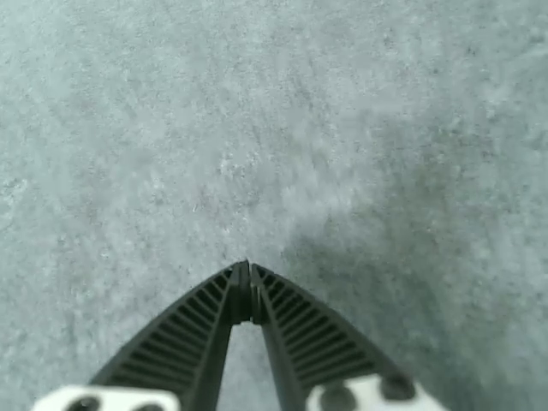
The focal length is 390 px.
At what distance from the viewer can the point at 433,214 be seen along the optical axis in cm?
17.0

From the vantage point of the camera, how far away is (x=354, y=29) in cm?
19.0

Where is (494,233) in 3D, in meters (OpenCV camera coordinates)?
(0.096, 0.013, 0.165)

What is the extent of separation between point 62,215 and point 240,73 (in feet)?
0.371

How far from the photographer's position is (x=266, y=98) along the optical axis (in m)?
0.190

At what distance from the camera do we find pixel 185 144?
0.192m

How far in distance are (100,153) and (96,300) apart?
7.2 cm

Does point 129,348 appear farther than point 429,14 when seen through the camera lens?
No

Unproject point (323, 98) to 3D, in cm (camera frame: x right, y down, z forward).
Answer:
(2.7, -5.0, 18.6)

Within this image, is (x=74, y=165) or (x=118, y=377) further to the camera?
(x=74, y=165)

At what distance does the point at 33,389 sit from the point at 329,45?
0.213 metres

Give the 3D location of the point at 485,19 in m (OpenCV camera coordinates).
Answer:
(0.103, -0.086, 0.183)

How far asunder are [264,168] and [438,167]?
0.257 feet

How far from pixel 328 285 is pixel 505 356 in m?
0.074

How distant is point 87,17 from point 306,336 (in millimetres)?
206

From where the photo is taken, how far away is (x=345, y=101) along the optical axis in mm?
185

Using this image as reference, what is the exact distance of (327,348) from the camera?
92 mm

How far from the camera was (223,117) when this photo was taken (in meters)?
0.192

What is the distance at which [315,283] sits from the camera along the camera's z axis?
0.171 m

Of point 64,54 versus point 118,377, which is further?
point 64,54

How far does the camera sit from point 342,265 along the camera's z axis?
17.1 centimetres
